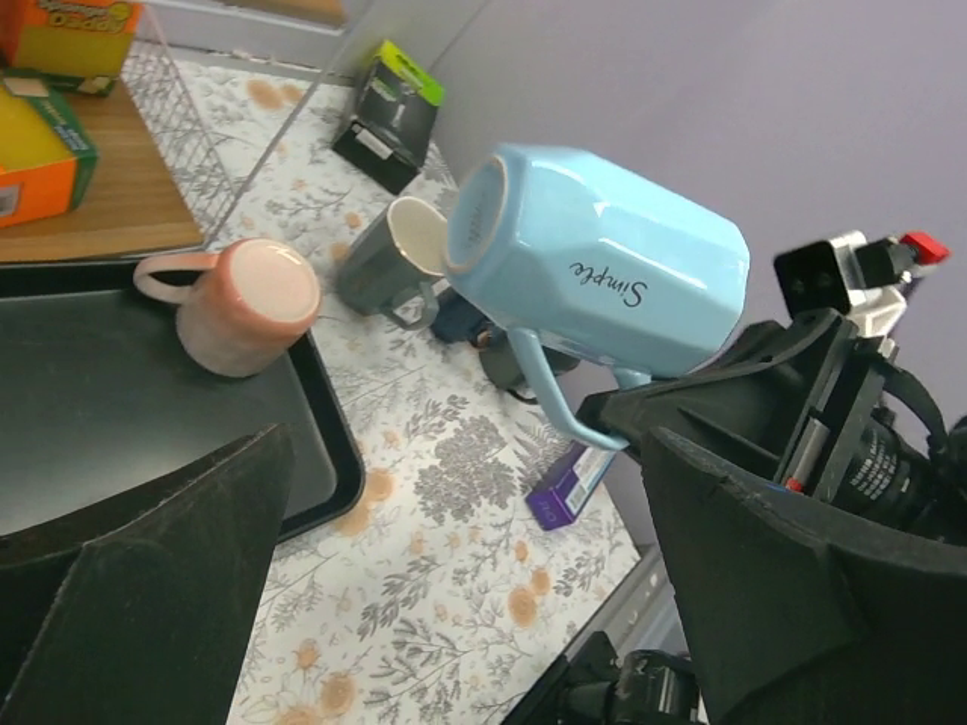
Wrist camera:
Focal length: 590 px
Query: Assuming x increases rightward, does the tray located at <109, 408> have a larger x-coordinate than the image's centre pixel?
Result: no
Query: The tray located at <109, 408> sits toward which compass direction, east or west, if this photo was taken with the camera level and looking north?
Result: west
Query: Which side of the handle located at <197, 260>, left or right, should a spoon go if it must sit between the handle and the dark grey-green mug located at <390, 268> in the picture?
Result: right
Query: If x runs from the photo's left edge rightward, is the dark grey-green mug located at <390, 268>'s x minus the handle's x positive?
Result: yes
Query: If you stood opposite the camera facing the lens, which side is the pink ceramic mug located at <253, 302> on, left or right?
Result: right
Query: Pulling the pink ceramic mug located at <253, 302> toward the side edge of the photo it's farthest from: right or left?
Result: right
